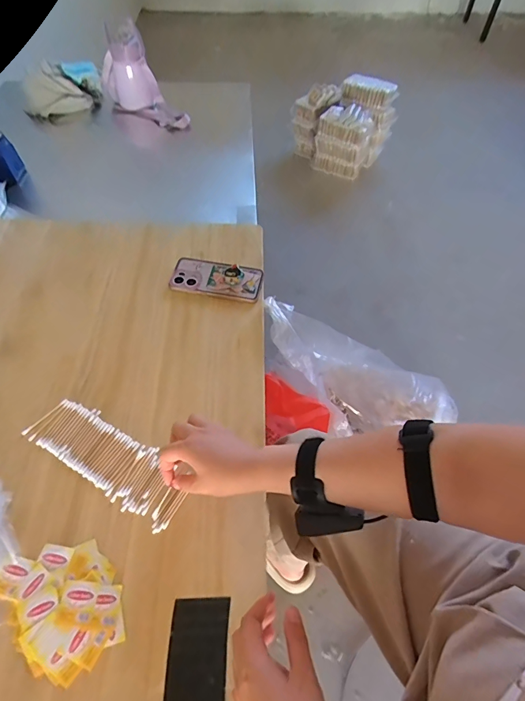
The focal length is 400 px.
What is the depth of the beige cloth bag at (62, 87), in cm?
115.3
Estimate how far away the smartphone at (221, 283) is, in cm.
72.0
